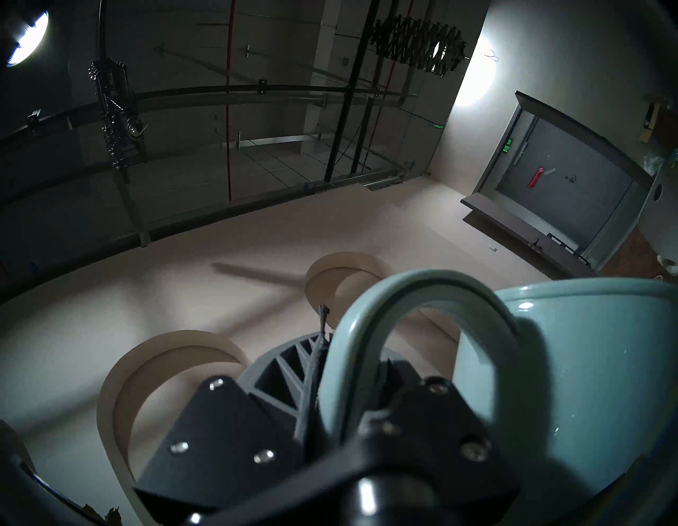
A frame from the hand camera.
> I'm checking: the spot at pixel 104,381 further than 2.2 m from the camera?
no
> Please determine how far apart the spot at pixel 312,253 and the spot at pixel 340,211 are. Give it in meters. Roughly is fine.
0.72 m
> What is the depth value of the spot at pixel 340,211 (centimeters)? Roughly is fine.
255 cm
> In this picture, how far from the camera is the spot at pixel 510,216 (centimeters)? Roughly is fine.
335 cm
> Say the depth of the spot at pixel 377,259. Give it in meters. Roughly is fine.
2.12 m
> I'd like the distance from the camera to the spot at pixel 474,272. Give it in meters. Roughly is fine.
2.22 m
